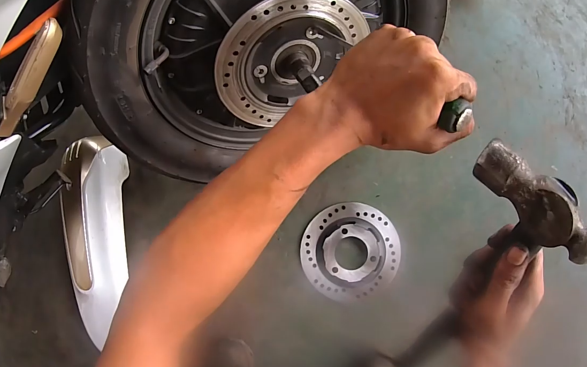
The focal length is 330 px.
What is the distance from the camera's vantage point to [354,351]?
53.3 cm

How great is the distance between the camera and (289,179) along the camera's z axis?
230mm

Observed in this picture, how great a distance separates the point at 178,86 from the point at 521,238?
0.373 meters

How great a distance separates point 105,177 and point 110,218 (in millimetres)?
84

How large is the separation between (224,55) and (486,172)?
0.251 m

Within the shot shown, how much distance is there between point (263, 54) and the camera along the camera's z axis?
322 mm

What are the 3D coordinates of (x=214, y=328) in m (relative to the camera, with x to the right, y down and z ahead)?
(-0.155, 0.273, 0.575)

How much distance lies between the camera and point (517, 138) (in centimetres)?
54.6

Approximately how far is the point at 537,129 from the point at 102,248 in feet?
2.997

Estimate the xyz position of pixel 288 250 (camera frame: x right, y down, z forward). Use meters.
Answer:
(-0.008, 0.118, 0.574)

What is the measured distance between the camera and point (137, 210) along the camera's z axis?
0.621 meters

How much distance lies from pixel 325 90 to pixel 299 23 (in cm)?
11.9

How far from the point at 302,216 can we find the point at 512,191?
0.416 meters

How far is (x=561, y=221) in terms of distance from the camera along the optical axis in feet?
0.523

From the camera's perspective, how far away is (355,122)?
0.224 metres

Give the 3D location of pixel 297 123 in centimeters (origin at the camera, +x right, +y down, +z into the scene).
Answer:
(0.3, -4.4, 23.4)

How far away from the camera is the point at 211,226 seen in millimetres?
231

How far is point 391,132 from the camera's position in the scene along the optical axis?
219 millimetres
